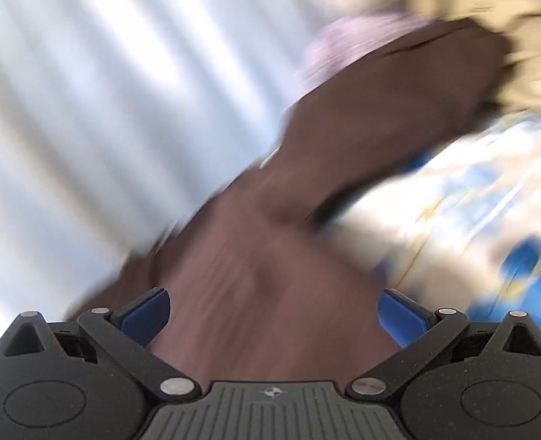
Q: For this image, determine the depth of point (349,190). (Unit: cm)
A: 34.4 cm
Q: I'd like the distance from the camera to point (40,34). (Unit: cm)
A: 42.2 cm
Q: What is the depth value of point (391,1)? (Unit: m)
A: 0.351 m
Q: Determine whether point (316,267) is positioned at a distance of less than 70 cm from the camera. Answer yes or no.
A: yes
